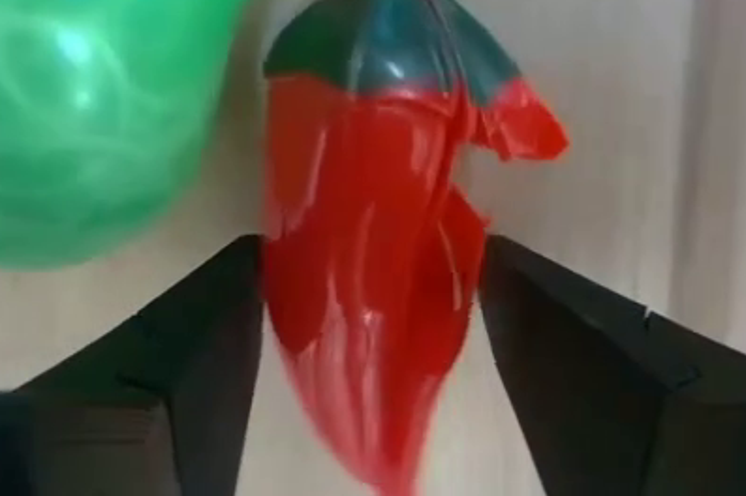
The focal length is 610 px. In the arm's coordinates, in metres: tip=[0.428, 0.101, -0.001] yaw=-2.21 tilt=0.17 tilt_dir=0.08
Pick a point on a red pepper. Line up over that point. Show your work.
Red pepper: at (380, 254)
Where the gripper would land: (386, 264)
Error right in the image ≈ -0.001 m
Error up in the image ≈ 0.009 m
Image right, in the arm's axes = (cos(yaw), sin(yaw)) = (cos(-2.21), sin(-2.21)) = (-0.597, -0.803)
Image up, in the arm's axes = (-sin(yaw), cos(yaw)) = (0.803, -0.597)
Move = error right × image right + error up × image up = -0.001 × (-0.597, -0.803) + 0.009 × (0.803, -0.597) = (0.008, -0.005) m
Goal = tip + move = (0.428, 0.101) + (0.008, -0.005) = (0.436, 0.096) m
Length of the move = √(0.008² + (-0.005)²) = 0.009 m
Lined up before the move (within 0.02 m)? 0.009 < 0.02, so yes
